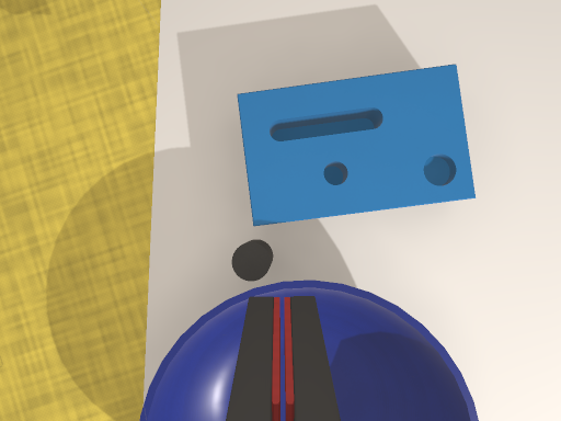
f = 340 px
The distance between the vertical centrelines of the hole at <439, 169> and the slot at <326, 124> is 5.4 centimetres.
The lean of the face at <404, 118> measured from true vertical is 90 degrees.
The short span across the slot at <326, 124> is 1.0 centimetres.
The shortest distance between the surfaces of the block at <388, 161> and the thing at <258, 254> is 0.7 centimetres.
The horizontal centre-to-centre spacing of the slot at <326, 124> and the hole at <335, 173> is 2.2 centimetres.
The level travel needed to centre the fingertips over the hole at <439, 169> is 8.2 centimetres.
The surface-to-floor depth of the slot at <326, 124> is 1.6 centimetres.
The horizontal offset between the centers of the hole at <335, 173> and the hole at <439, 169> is 4.5 centimetres.
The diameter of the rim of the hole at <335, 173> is 1.1 centimetres.
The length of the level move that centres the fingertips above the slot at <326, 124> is 7.0 centimetres.
